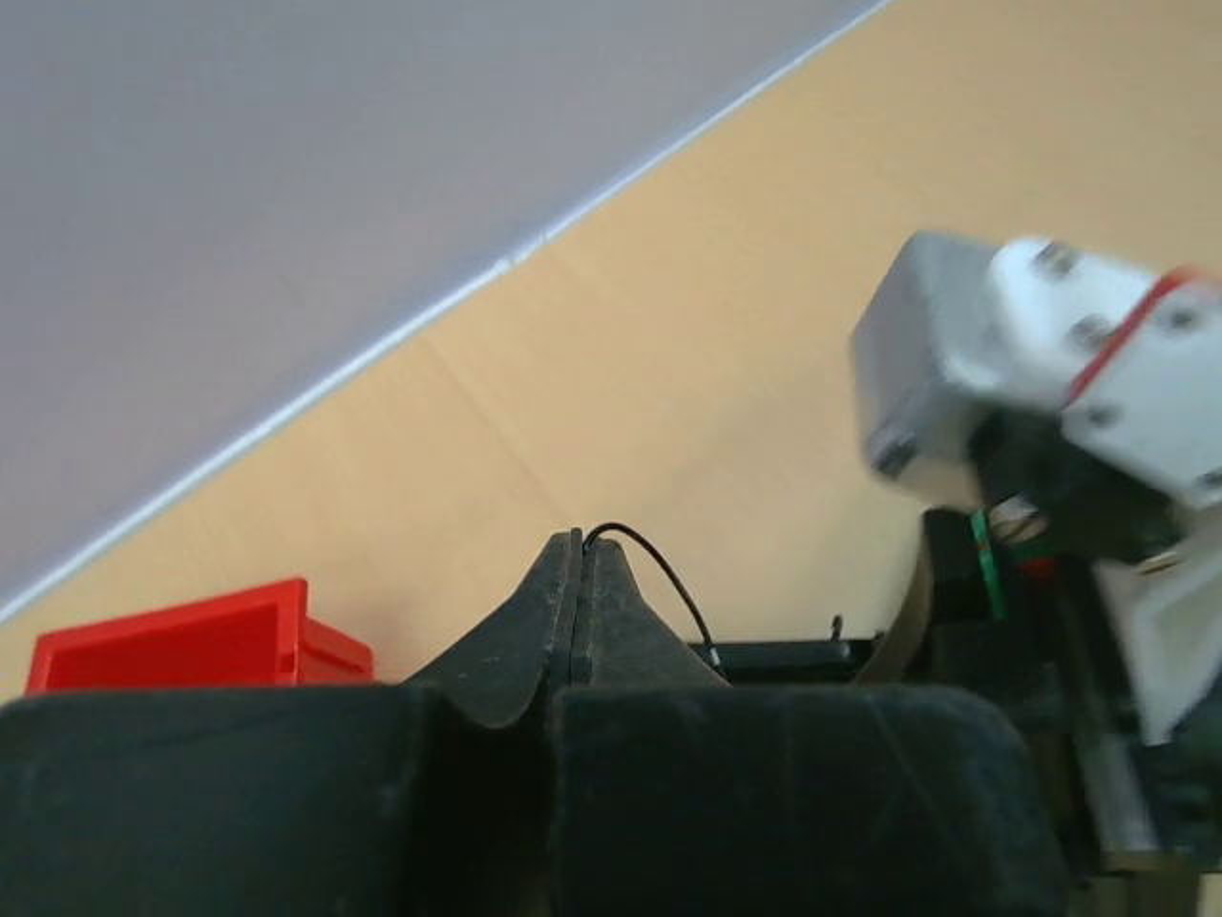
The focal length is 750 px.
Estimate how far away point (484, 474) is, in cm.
38.8
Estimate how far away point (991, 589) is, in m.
0.143
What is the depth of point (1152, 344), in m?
0.094
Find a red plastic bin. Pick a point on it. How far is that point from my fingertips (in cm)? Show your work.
Where the fingertips would meet: pixel (587, 550), depth ≈ 14.9 cm
Red plastic bin: pixel (249, 639), depth ≈ 31.1 cm
Forward = object depth − fingertip depth = 31.1 − 14.9 = 16.2 cm
Right of the fingertips ≈ -14.8 cm
Down from the fingertips ≈ 5.5 cm
Straight-line distance = √(forward² + right² + down²) = √(16.2² + (-14.8)² + 5.5²) = 22.6 cm
